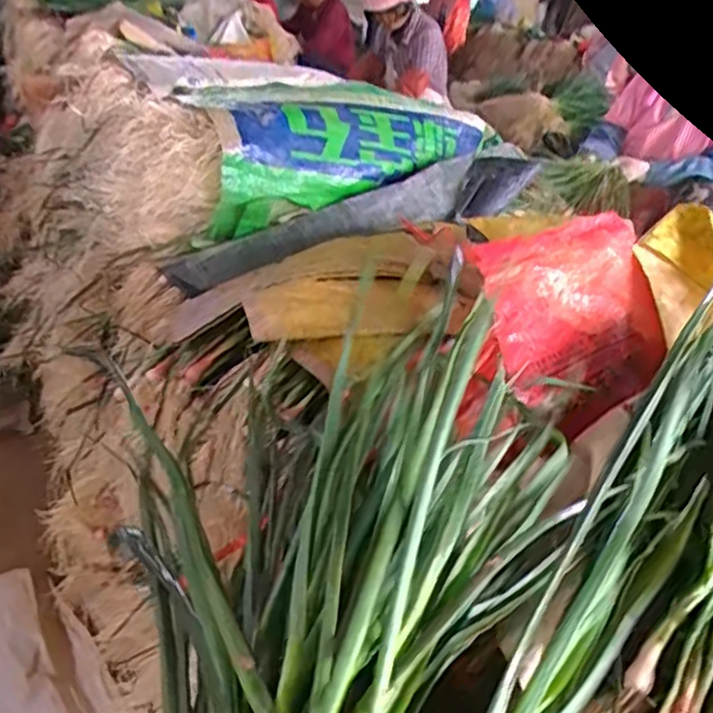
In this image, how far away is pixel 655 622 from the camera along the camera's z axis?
0.38 meters

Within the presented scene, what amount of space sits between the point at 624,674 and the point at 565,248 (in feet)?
1.19

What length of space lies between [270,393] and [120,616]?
0.39 metres

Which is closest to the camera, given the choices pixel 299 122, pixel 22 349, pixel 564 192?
pixel 299 122

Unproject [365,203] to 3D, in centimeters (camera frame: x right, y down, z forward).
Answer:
(1.2, -21.1, 90.6)

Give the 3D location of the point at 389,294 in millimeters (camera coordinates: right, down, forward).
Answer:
(31, -58, 611)

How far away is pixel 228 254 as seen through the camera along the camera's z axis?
85.9cm

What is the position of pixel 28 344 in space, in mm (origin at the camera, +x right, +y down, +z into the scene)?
(-629, -23, 1256)

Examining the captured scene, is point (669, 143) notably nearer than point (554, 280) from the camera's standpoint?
No

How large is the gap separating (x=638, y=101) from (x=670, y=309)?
1.66 m

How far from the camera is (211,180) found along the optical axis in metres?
0.89

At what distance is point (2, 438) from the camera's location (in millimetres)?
1322

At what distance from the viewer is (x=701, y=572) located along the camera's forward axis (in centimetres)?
38.5

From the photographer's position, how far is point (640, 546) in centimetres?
40.8

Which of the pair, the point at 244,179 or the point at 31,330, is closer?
the point at 244,179

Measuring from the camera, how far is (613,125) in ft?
6.85

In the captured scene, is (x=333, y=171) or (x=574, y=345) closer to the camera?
(x=574, y=345)

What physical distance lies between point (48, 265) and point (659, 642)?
1308 millimetres

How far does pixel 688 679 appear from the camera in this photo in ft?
1.16

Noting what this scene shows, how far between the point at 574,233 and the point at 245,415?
0.34 m

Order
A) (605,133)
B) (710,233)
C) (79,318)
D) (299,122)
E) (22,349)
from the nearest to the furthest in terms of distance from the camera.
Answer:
(710,233) → (299,122) → (79,318) → (22,349) → (605,133)

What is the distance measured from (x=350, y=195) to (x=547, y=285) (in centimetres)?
42.9

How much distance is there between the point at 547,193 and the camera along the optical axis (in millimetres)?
1847
